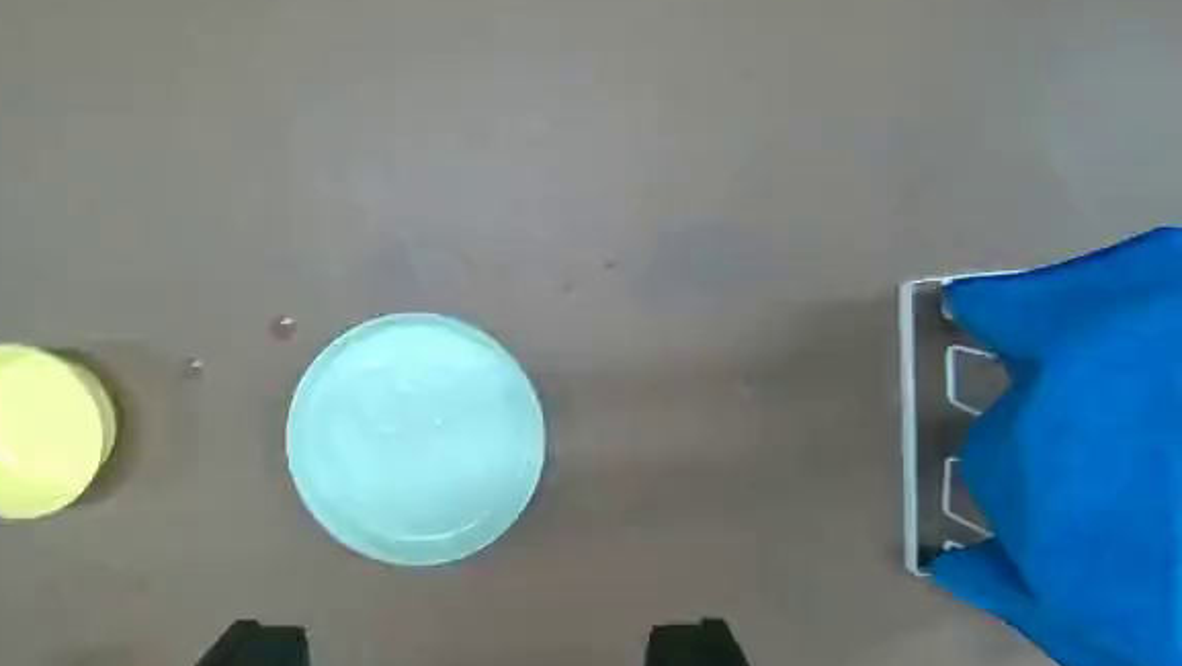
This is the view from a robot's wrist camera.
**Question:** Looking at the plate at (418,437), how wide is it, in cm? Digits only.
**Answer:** 18.5

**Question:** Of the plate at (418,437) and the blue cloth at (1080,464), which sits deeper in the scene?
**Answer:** plate

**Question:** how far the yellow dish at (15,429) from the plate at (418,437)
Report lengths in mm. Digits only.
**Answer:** 292

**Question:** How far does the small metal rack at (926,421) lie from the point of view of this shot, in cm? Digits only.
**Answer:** 59.4

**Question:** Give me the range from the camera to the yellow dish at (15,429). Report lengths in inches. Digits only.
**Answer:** 22.5

